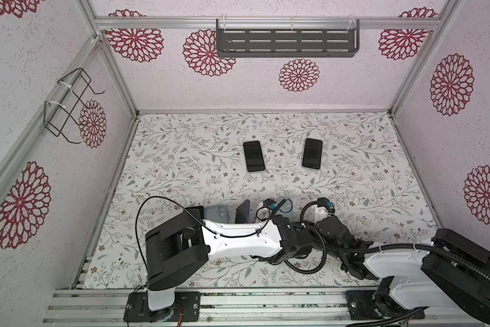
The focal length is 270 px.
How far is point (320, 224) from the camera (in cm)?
70.7
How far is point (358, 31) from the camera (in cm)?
92.3
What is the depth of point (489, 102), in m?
0.79
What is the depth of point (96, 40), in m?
0.94
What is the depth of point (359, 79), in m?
1.16
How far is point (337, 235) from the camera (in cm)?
66.6
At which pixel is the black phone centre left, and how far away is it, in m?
(254, 159), 1.069 m
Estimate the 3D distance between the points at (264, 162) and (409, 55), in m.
0.70
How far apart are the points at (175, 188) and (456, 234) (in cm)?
81.9
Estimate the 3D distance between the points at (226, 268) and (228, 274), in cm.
1.9
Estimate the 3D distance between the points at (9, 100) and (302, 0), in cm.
85.5
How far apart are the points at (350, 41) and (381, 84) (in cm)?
32.6
